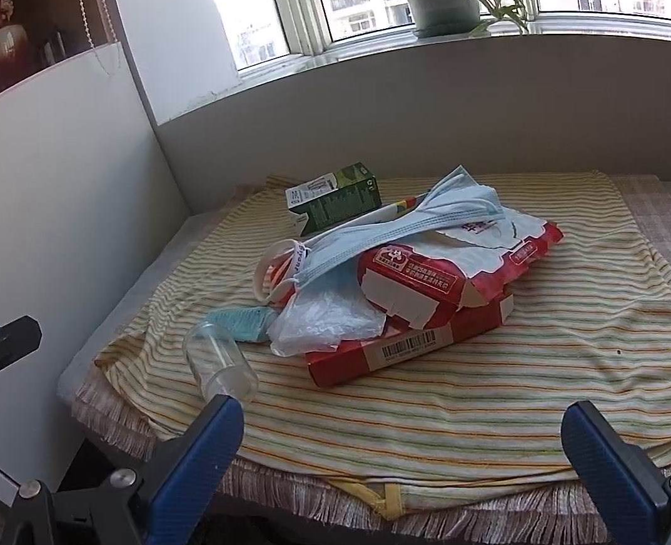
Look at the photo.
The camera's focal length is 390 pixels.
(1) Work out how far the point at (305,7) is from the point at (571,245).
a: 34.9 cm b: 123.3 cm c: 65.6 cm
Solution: b: 123.3 cm
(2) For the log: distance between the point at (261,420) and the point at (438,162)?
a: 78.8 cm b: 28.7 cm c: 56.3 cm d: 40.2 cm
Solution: d: 40.2 cm
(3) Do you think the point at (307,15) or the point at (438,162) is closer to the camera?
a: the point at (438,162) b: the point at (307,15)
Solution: a: the point at (438,162)
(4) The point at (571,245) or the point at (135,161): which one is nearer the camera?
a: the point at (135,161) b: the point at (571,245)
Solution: b: the point at (571,245)
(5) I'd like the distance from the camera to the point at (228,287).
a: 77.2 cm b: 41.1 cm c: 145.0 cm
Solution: b: 41.1 cm
